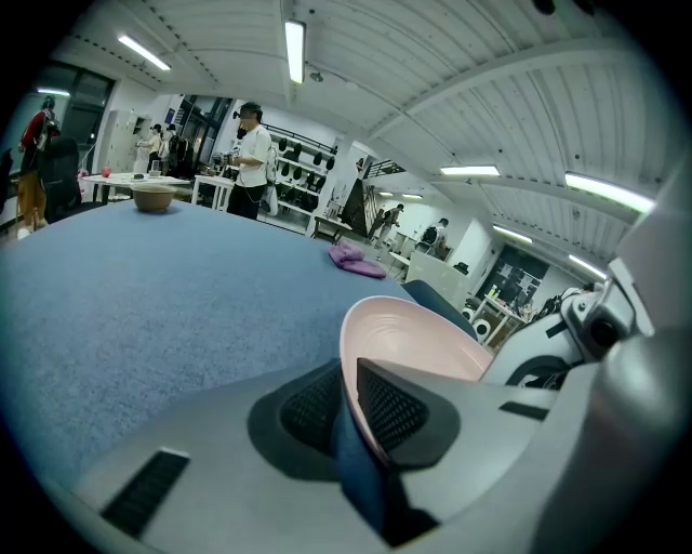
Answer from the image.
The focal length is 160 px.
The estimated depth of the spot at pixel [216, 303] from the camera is 13.6 centimeters.
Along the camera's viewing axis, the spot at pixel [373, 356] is 15.5 centimeters out.
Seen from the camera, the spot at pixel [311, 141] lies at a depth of 290.9 centimeters.
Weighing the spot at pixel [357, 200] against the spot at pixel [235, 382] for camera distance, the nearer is the spot at pixel [235, 382].
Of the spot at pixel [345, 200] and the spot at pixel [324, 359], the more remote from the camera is the spot at pixel [345, 200].
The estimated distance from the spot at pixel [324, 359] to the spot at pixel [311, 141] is 412.8 centimeters.
